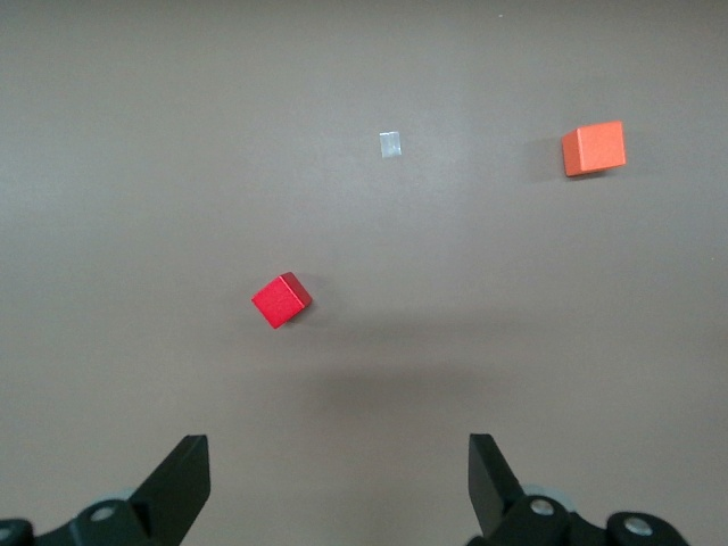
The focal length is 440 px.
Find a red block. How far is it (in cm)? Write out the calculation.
Position in the image: (284, 296)
Edges: (263, 314), (301, 284)
Size in pixels = sqrt((301 - 263)^2 + (314 - 284)^2) = 48 px
Actual size: about 5.9 cm
Depth = focal length * actual size / size in pixels = 440 * 5.9 / 48 = 54.1 cm
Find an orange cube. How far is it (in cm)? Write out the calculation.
Position in the image: (593, 147)
Edges: (589, 125), (598, 170)
Size in pixels = sqrt((598 - 589)^2 + (170 - 125)^2) = 46 px
Actual size: about 5.1 cm
Depth = focal length * actual size / size in pixels = 440 * 5.1 / 46 = 48.8 cm
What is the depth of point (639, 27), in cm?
51.9
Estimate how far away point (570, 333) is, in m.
0.563
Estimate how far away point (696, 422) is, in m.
0.565
